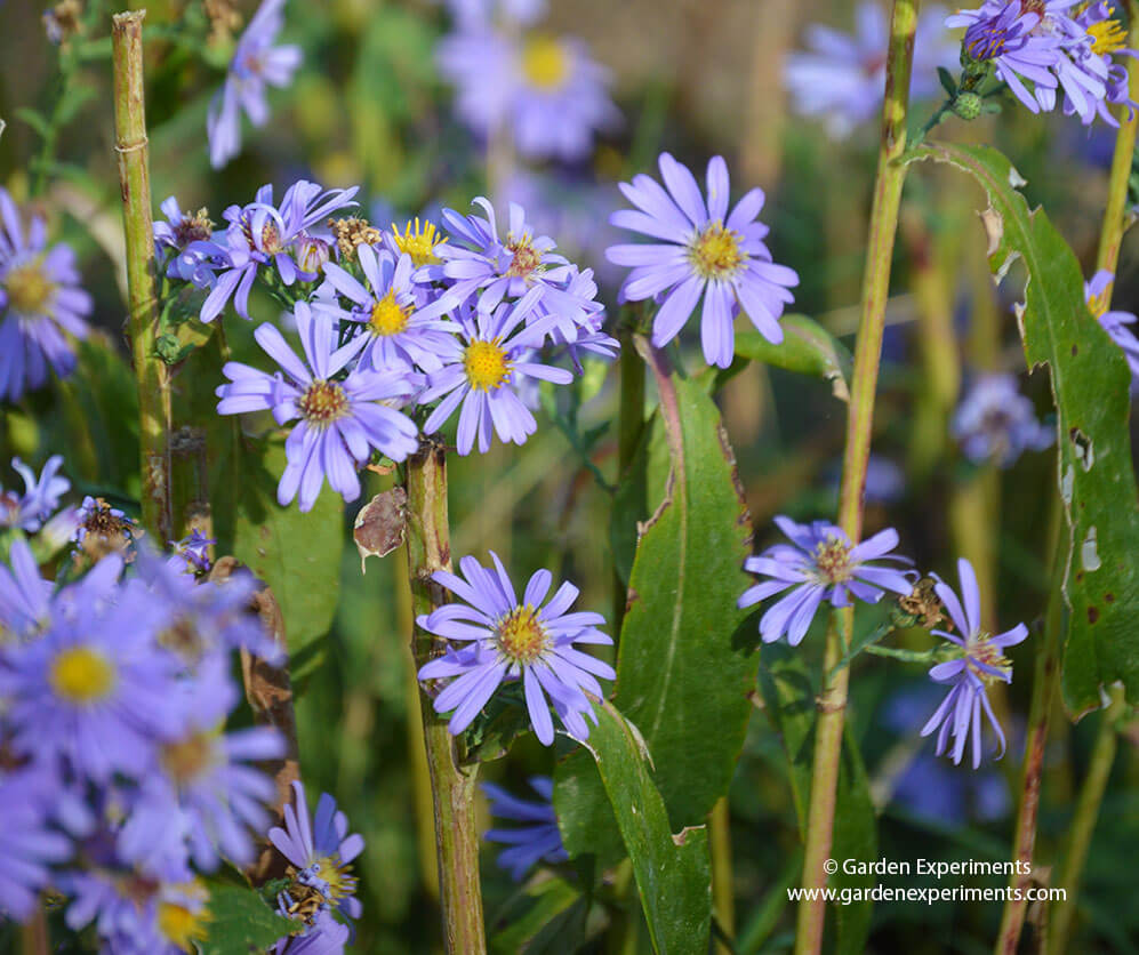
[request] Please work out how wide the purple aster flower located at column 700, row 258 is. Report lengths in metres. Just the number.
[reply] 0.028
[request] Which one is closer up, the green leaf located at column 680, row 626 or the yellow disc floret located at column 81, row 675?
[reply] yellow disc floret
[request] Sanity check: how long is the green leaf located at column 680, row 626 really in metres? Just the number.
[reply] 0.083
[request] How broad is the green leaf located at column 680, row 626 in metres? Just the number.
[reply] 0.022
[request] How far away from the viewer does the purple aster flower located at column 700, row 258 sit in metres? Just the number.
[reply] 0.261
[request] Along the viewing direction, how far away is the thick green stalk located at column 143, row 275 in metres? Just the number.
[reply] 0.254
